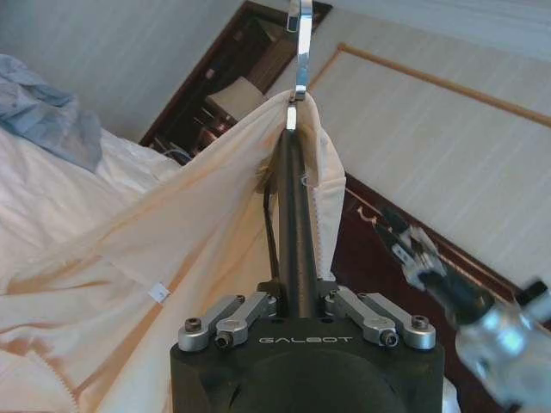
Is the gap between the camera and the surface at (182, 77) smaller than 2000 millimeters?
No
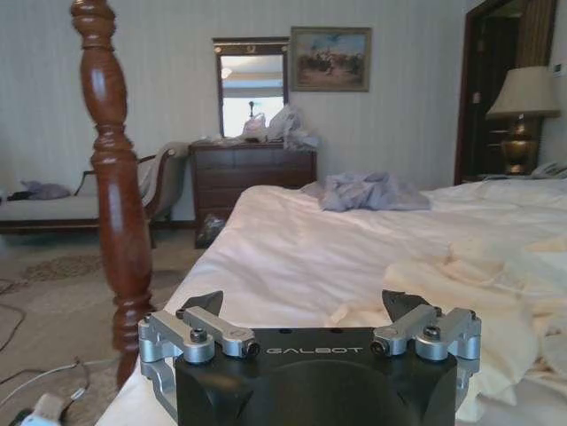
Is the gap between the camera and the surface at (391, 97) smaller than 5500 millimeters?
Yes
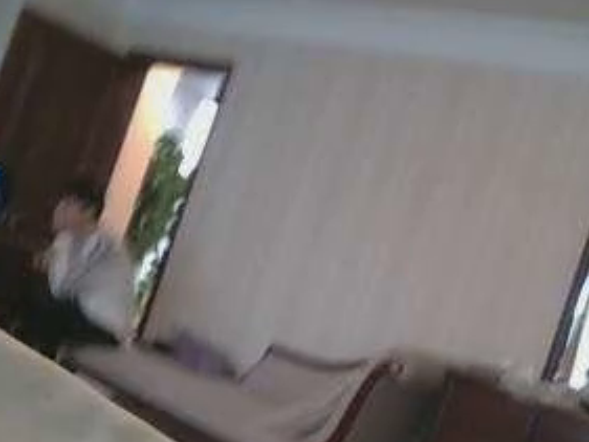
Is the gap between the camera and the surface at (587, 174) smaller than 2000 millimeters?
No
